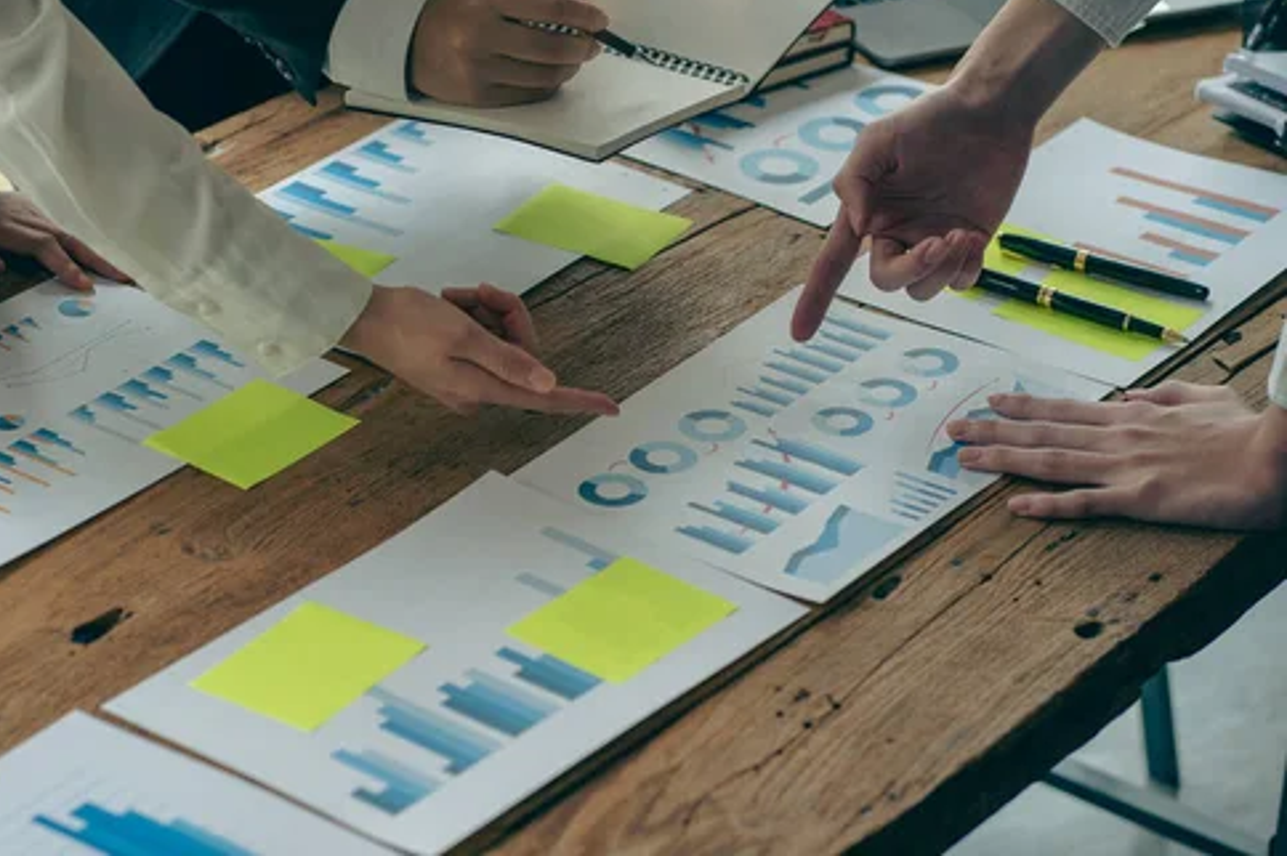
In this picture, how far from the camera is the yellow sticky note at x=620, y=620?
approximately 4.4 feet
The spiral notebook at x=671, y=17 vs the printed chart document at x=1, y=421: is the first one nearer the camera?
no
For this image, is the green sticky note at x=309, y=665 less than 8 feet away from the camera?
yes
